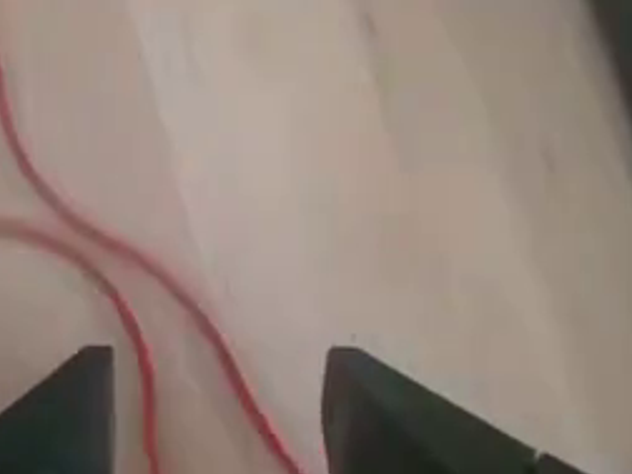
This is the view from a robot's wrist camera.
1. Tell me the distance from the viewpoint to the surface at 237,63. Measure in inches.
6.5 in.
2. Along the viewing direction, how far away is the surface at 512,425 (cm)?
16.6 cm.
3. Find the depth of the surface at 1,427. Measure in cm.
7.3 cm.
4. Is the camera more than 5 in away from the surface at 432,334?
Yes.
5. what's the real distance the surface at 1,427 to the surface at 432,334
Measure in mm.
106 mm.
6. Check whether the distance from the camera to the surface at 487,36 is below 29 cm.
Yes.
